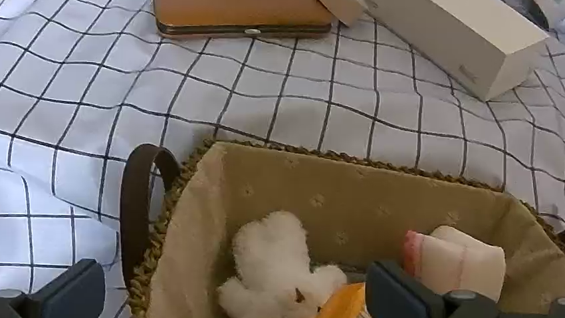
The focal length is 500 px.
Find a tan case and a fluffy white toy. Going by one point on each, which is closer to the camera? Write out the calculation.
Tan case: pixel (241, 18), depth ≈ 39.0 cm
Fluffy white toy: pixel (278, 291), depth ≈ 25.4 cm
Compare the depths: 25.4 < 39.0
Closer to the camera: fluffy white toy
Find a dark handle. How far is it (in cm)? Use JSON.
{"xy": [141, 197], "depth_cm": 20.9}
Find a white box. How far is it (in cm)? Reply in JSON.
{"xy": [447, 21], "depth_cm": 37.8}
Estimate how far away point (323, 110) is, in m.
0.326
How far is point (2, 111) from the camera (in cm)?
31.8
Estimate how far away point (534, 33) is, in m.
0.374
